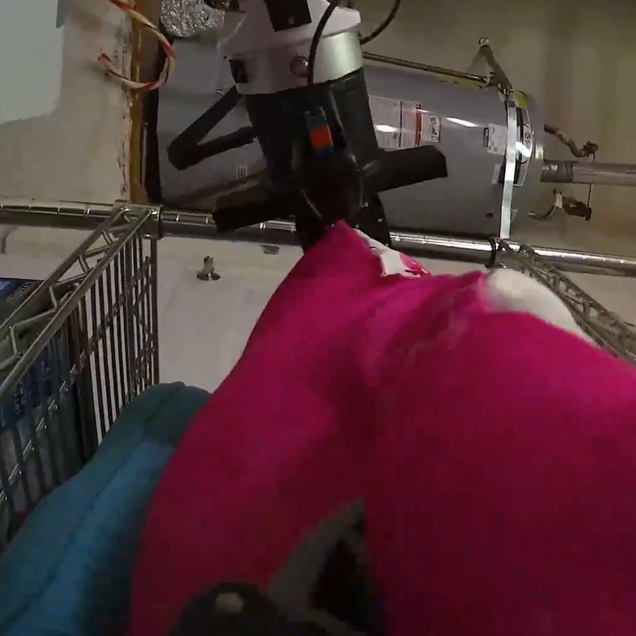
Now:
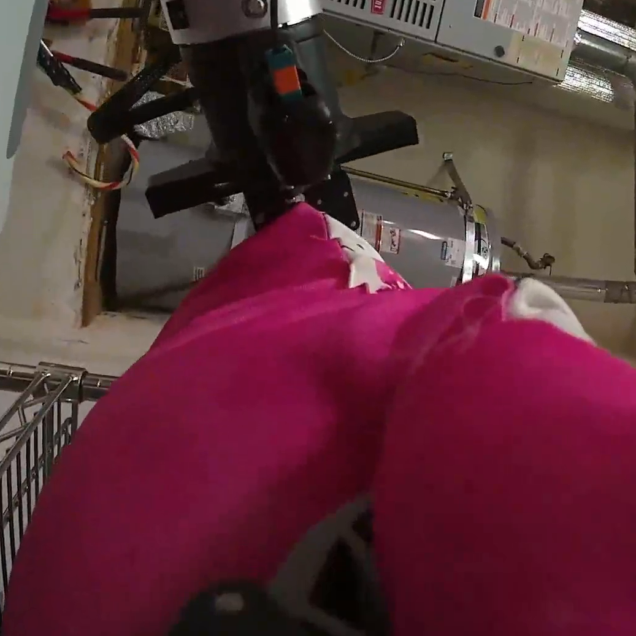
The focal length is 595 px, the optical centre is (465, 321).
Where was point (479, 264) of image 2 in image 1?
[522, 153]
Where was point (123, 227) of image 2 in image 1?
[163, 130]
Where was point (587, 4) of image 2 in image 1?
out of view
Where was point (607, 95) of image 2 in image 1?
out of view
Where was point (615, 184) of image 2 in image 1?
out of view
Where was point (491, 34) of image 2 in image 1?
out of view
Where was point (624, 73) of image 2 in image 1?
out of view
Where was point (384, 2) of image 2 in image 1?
out of view
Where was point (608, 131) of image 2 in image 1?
out of view
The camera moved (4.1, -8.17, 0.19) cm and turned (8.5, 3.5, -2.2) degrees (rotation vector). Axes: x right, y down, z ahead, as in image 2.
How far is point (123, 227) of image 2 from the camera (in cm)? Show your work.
Match in image 1: (163, 130)
Lens distortion: too large to triangulate
Depth by eye ~ 185.4 cm
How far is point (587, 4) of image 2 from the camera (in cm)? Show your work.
Match in image 1: out of view, so can't triangulate
Depth by eye ~ 265.6 cm
